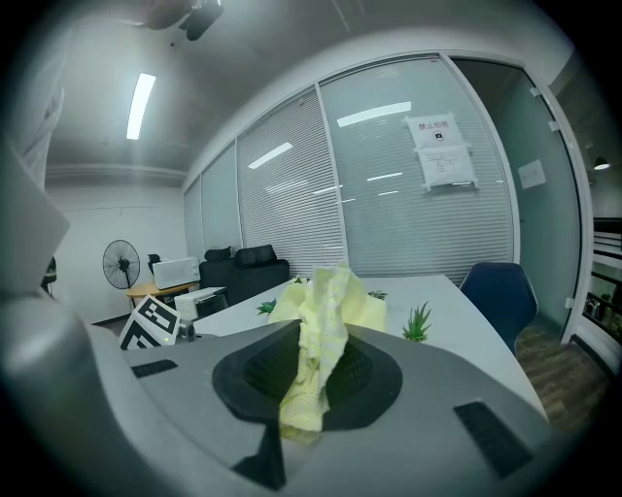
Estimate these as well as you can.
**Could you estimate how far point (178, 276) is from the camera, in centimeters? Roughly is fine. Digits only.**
119

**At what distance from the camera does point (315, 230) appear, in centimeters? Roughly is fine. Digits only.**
107

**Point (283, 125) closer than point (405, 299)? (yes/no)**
no

